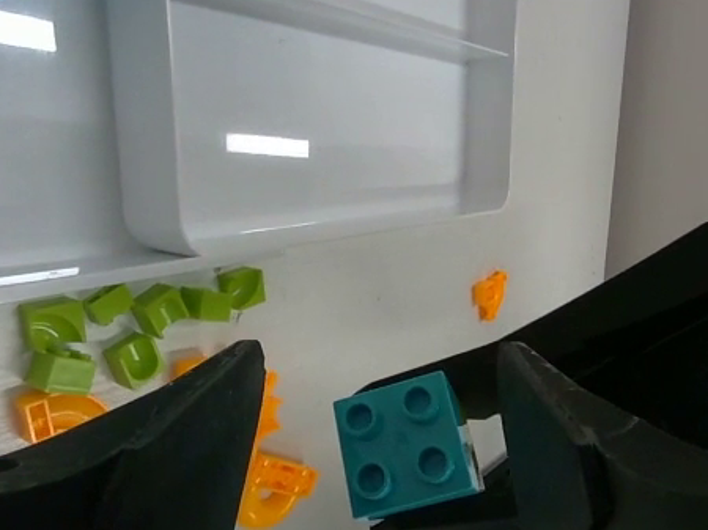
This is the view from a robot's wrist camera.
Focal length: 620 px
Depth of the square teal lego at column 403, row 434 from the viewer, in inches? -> 6.4 in.
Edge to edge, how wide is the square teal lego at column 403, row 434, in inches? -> 1.3 in.
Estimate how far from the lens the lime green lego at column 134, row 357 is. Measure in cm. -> 24.2 cm.
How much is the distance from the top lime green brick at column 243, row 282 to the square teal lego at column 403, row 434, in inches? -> 5.8 in.
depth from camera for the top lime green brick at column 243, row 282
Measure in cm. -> 28.2 cm.
